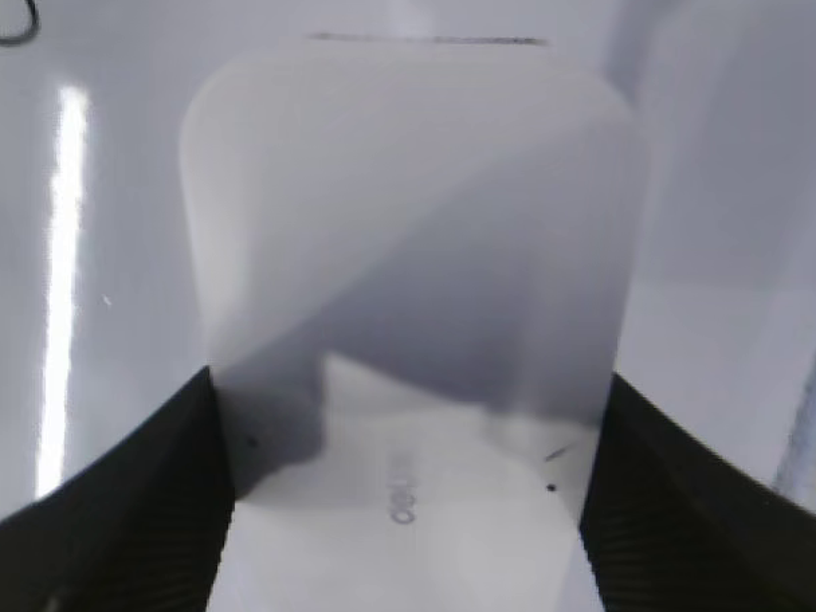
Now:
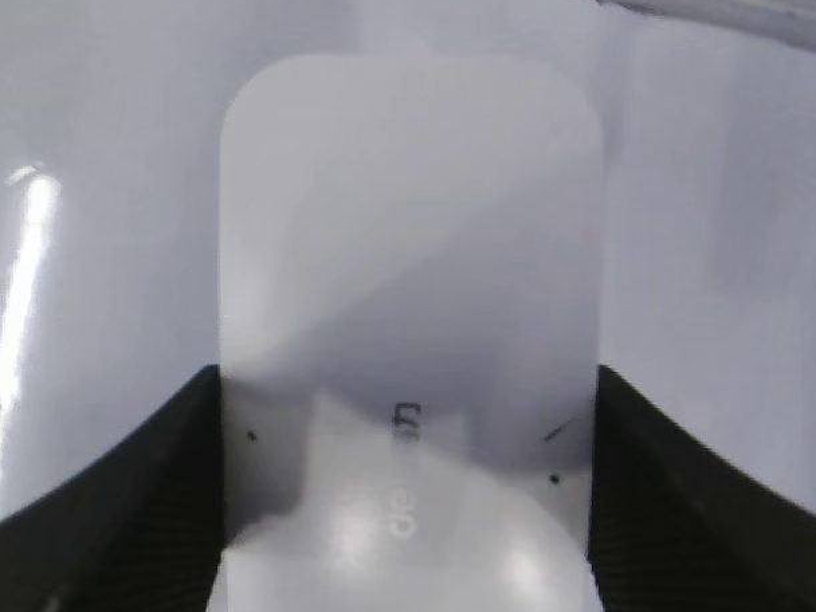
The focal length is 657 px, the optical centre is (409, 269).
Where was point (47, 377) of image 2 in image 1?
out of view
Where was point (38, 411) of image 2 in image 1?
out of view
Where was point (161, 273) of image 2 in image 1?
[32, 65]
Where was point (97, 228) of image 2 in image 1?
out of view
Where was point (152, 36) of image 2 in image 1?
out of view
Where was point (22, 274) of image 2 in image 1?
out of view
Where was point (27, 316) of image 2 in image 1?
out of view
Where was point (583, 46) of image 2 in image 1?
out of view
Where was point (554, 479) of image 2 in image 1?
moved
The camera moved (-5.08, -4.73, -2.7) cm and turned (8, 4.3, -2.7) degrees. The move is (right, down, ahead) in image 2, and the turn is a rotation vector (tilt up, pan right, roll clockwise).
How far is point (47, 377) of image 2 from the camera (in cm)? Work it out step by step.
Same point in image 1: out of view, so can't triangulate
Depth: about 26.6 cm
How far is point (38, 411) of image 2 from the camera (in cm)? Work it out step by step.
Same point in image 1: out of view, so can't triangulate
Depth: about 26.8 cm
